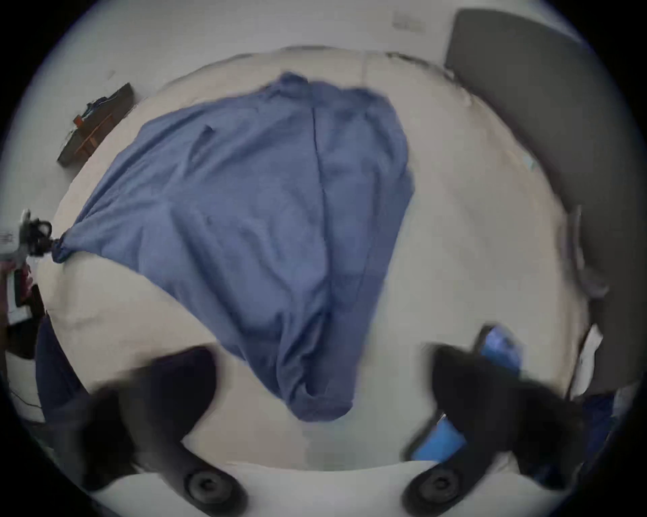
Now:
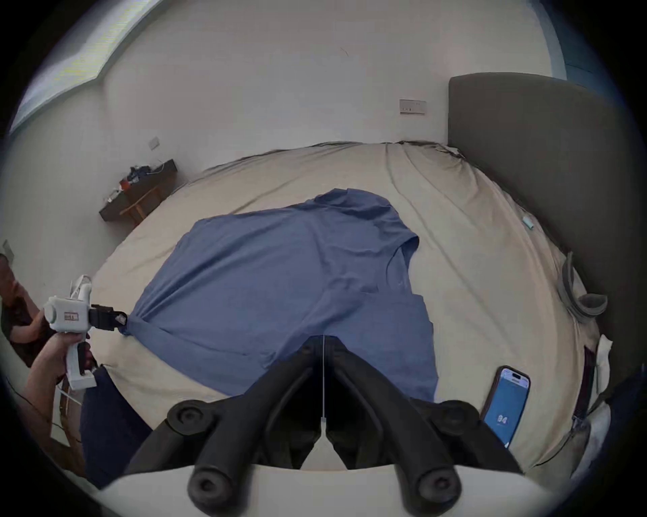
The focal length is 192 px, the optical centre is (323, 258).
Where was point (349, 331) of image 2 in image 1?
[245, 220]
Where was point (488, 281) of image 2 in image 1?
[478, 189]
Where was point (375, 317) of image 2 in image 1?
[289, 201]
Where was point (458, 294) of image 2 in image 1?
[433, 191]
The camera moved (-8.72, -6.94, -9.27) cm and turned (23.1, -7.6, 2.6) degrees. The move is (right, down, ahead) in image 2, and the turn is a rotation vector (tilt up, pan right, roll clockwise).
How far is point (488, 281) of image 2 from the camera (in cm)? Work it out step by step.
Same point in image 1: (478, 189)
Lens distortion: too large to triangulate
Depth by eye ≈ 27.8 cm
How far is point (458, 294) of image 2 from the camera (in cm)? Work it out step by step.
Same point in image 1: (433, 191)
Lens distortion: too large to triangulate
Depth by eye ≈ 27.8 cm
